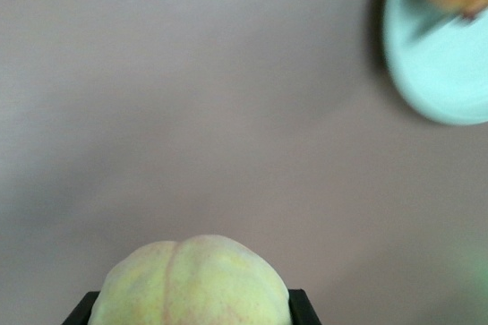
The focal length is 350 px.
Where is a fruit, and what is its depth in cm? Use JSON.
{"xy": [192, 312], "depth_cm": 11.4}
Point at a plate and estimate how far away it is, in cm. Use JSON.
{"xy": [444, 58], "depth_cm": 33.9}
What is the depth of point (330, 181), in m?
0.383
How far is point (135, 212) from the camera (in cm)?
36.0
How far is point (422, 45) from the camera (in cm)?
32.8
